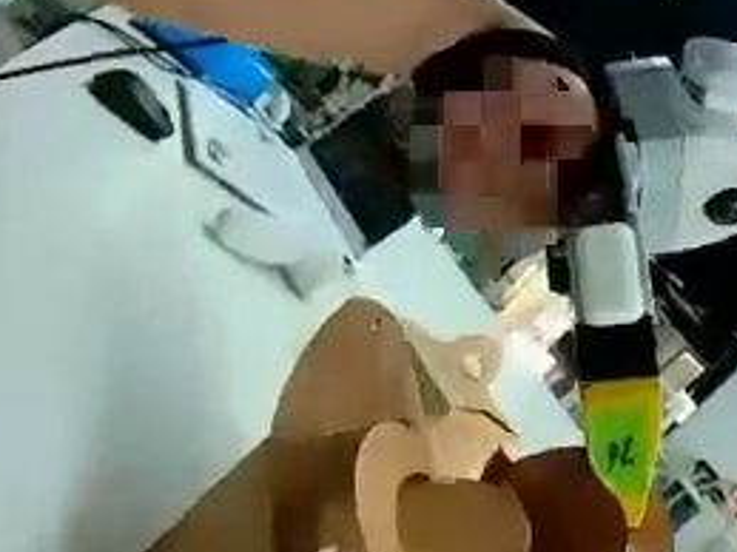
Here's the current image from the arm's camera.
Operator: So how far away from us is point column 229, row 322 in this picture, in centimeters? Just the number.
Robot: 41.3
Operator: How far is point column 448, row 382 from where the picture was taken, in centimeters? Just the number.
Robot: 37.8
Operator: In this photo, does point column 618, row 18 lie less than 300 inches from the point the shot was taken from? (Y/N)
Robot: Y
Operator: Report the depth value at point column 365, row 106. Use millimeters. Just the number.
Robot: 986
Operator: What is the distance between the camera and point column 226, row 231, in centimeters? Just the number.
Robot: 49.9
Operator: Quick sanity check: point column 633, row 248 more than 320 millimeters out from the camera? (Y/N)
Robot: N
